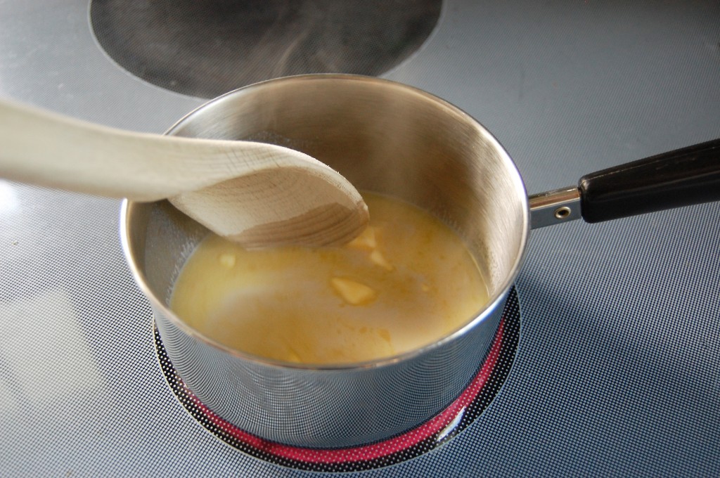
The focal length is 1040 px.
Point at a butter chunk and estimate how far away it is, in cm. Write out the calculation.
Pixel: (354, 291)
Endpoints: (330, 282), (374, 299)
Size in the image = √((374 − 330)² + (299 − 282)²) = 47 px
Actual size ≈ 2.1 cm
Depth = focal length × actual size ÷ size in the image = 1040 × 2.1 ÷ 47 = 46.5 cm
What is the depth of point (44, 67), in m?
0.518
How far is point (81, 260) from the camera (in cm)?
44.1
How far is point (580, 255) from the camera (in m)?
0.447
